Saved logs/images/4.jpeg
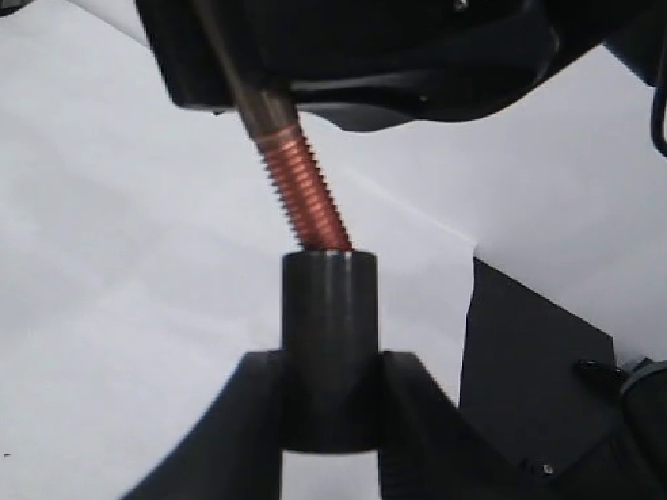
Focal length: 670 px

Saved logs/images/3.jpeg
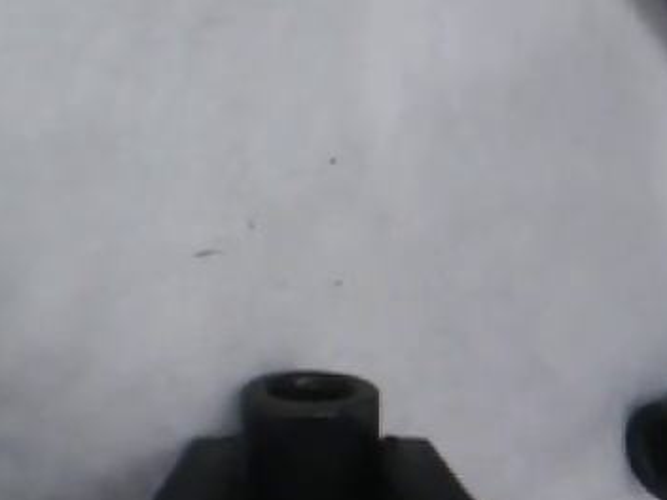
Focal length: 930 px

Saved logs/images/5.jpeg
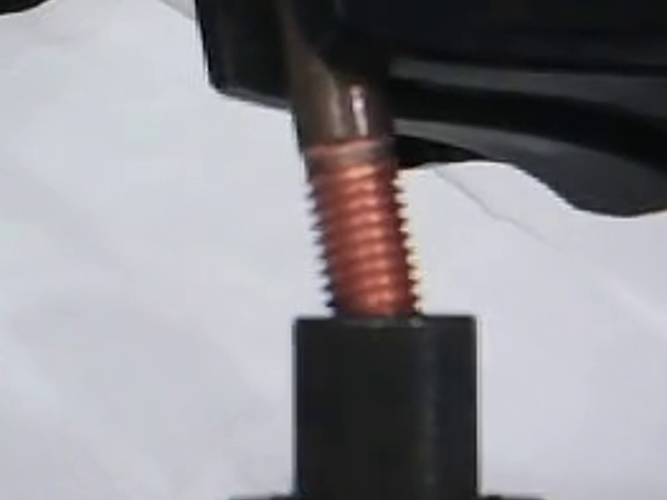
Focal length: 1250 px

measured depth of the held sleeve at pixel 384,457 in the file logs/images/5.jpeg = 11.2 centimetres
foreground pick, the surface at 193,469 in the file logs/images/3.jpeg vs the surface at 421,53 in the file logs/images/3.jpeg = the surface at 193,469 in the file logs/images/3.jpeg
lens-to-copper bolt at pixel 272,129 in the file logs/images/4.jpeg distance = 11.9 centimetres
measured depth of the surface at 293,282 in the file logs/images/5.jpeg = 67.0 centimetres
